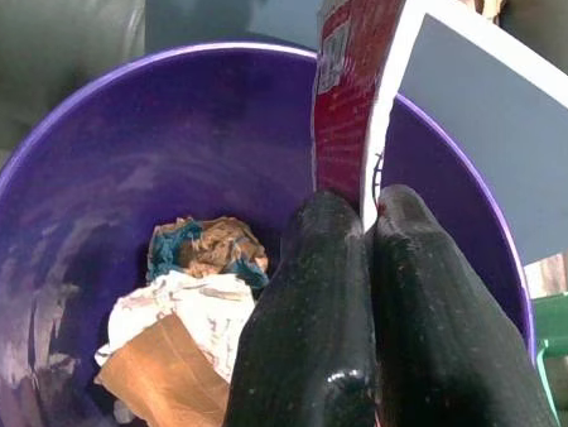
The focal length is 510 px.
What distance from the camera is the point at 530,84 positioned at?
0.277 m

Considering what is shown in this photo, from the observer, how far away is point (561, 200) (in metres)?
0.336

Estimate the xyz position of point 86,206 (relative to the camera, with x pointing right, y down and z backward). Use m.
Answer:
(-0.126, -0.005, -0.335)

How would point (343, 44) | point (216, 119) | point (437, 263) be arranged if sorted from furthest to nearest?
point (216, 119) > point (343, 44) > point (437, 263)

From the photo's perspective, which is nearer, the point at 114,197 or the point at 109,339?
the point at 114,197

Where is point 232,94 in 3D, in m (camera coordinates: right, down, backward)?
(-0.031, -0.074, -0.313)

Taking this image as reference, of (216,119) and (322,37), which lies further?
(216,119)

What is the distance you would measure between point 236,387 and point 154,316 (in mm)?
424

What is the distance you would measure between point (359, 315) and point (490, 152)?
29.7 centimetres

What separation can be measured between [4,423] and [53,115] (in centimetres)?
13.4

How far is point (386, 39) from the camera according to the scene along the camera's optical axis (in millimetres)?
81

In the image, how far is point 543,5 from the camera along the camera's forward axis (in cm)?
56.8

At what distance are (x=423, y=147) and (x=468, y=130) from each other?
0.113 feet

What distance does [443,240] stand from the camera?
0.073 m

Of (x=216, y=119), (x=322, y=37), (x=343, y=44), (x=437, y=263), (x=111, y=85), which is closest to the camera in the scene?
(x=437, y=263)

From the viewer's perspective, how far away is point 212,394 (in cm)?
42.8

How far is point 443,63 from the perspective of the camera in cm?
28.7

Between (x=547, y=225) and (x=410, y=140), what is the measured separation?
13.1cm

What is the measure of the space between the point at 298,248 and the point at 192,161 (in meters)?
0.323

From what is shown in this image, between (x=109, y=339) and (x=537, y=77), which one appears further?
(x=109, y=339)

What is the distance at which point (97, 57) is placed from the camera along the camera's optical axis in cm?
46.2

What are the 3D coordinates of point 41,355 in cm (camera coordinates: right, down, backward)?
(-14.6, 8.5, -32.3)

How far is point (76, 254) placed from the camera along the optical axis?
1.187ft
